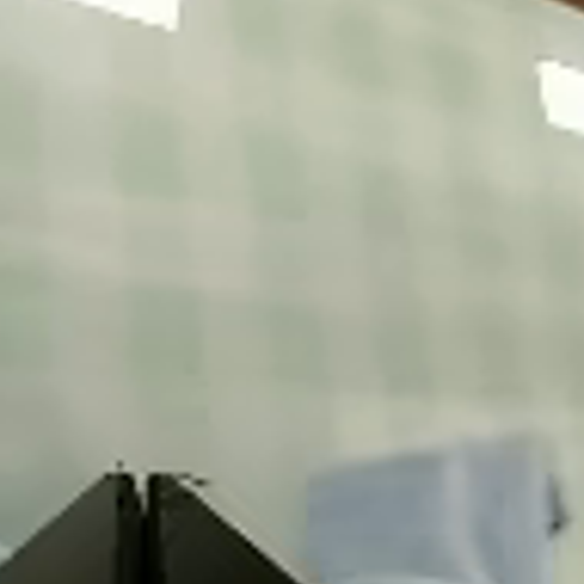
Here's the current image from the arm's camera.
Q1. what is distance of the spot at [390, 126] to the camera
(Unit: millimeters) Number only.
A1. 730

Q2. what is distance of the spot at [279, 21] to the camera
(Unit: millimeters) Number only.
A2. 684

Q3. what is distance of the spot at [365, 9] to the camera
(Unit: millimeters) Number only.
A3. 739

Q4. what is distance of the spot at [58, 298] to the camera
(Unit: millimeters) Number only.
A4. 541

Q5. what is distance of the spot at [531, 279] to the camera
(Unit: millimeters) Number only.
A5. 792

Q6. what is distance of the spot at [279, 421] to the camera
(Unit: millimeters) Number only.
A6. 614

